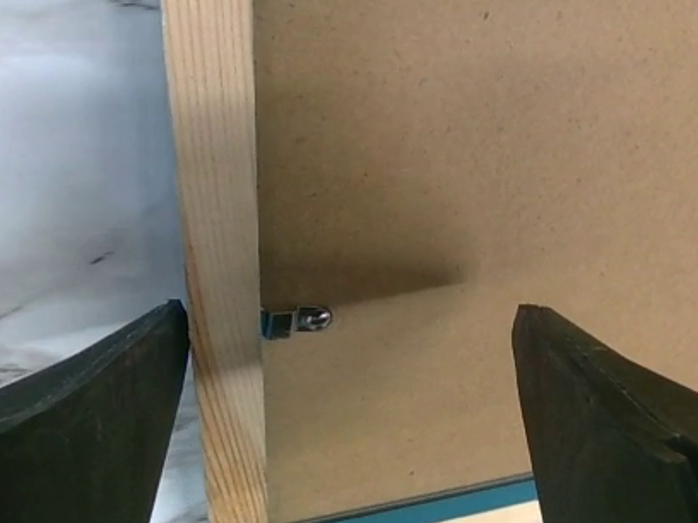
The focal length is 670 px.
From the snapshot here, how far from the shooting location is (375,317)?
0.564 ft

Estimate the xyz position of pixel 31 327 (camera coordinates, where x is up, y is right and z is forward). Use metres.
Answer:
(-0.015, -0.071, 0.155)

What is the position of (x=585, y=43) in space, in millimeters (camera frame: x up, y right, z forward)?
(49, 53, 146)

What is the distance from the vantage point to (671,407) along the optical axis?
86 millimetres

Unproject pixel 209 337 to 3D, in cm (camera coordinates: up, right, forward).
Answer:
(-1.6, -3.0, 14.6)

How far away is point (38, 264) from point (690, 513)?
132 millimetres

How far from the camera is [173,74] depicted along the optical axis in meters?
0.117

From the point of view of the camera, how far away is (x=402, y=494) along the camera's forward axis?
21.3 cm

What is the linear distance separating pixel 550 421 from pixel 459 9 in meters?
0.083

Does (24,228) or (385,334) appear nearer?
(24,228)

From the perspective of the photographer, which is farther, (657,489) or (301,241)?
(301,241)

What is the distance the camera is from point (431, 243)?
0.164 m

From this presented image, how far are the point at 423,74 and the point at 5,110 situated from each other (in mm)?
82

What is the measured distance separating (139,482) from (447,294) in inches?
3.53

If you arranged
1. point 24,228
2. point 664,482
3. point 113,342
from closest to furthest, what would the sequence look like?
point 664,482 < point 113,342 < point 24,228

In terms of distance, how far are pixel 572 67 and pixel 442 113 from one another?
0.032m

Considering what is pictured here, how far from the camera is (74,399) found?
9.4 centimetres

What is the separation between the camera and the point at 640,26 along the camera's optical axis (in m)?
0.147

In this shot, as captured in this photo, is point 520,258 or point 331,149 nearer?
point 331,149

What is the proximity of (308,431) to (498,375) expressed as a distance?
57mm

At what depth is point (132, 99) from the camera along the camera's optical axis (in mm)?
133

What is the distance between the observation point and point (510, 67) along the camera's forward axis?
0.475 feet

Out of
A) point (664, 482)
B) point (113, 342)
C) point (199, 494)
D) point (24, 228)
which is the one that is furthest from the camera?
point (199, 494)
